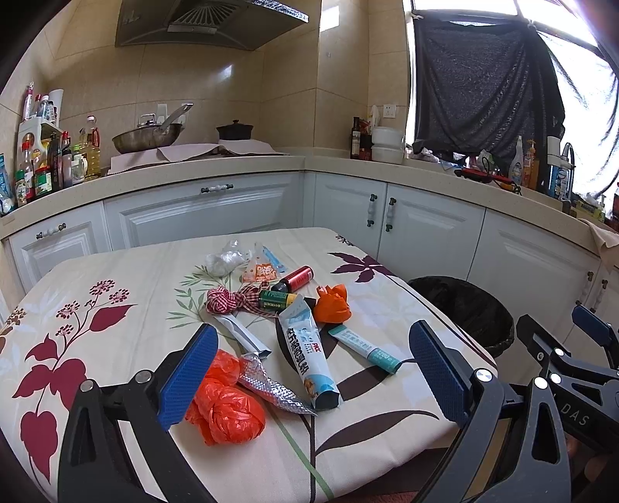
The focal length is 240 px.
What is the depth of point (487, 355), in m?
0.215
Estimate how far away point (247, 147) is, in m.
0.882
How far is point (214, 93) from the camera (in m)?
1.019
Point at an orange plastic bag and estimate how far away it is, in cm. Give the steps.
Location: (332, 308)
Endpoints: (315, 306), (346, 302)
Size in pixels = sqrt((346 - 315)**2 + (306 - 302)**2) = 31 px
Physical size ~ 3.6 cm
Distance from the camera = focal length * physical size / size in pixels = 240 * 3.6 / 31 = 27.9 cm
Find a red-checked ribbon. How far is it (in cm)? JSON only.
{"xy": [222, 301], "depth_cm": 25.7}
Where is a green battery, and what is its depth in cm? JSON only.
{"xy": [276, 301], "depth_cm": 28.2}
